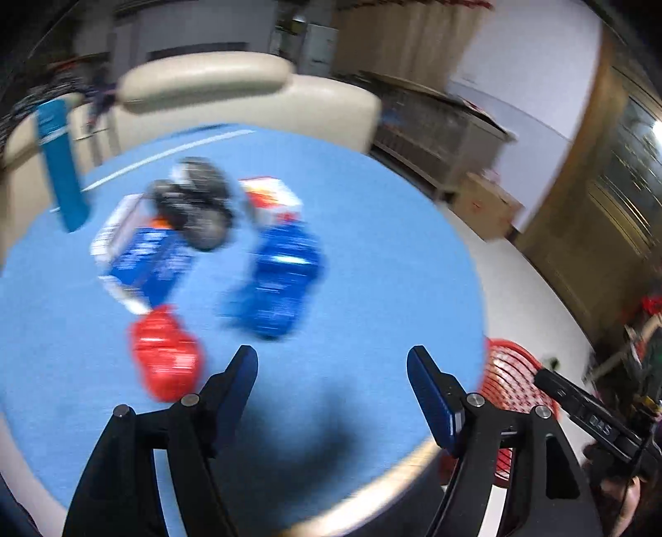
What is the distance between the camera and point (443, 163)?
64.85 inches

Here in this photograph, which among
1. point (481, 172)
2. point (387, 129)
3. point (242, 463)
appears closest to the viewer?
point (242, 463)

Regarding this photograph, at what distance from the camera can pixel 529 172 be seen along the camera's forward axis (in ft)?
4.974

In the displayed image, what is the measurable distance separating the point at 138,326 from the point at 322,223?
0.271 meters

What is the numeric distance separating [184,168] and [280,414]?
27.6cm

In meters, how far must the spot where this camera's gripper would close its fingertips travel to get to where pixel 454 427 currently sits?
0.078

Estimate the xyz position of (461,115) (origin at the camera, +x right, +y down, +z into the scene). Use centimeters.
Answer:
(93.3, -119.0, 133.1)

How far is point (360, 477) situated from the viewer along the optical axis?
0.504 ft

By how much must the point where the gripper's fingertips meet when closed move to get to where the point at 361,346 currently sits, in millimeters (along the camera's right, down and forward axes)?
(30, 25, 106)

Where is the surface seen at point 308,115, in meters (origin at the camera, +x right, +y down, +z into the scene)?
(-0.068, -0.540, 0.685)

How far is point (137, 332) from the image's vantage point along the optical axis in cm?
15.9

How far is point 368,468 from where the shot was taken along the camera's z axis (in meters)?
0.159

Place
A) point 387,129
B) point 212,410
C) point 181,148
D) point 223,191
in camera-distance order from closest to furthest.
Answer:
point 212,410
point 223,191
point 181,148
point 387,129

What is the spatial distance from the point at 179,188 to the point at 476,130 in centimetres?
194.4

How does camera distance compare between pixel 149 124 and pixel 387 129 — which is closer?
pixel 149 124

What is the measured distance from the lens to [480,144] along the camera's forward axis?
1.502 m

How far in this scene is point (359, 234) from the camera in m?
0.354

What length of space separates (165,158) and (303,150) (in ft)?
1.088

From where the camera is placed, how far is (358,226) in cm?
36.8

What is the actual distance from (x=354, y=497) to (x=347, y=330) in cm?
15.6

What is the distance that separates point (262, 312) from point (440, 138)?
2.001 metres

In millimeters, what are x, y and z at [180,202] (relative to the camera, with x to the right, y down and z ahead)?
(-169, -92, 242)

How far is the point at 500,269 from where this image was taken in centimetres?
152.5

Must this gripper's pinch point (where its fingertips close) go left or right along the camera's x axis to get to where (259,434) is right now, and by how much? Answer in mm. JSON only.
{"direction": "left", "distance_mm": 54}

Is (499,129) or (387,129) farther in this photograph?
(387,129)

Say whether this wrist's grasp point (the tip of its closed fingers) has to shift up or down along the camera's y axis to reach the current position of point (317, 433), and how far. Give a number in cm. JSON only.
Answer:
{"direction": "down", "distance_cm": 8.2}

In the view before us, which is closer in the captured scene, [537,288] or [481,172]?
[537,288]
